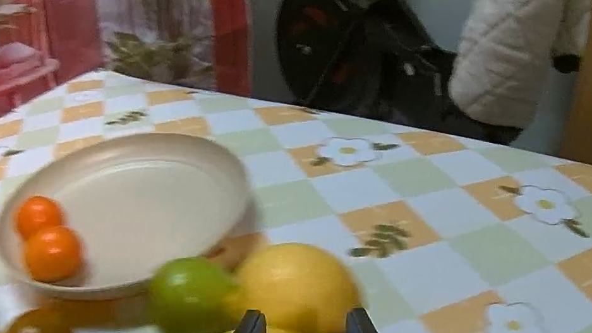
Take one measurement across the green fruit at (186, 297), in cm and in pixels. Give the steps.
Real size ≈ 4.3 cm
Edge pixels: (149, 302), (232, 293)
Size in pixels = √((232 - 149)² + (302 - 293)²) = 83 px
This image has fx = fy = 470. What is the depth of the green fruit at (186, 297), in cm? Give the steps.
Distance = focal length · real size / size in pixels = 470 · 4.3 / 83 = 24.3 cm
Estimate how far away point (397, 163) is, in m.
0.407
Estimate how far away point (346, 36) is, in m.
1.210
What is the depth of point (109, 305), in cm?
27.2
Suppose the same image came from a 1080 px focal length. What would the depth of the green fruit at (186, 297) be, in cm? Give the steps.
Distance = focal length · real size / size in pixels = 1080 · 4.3 / 83 = 56.0 cm
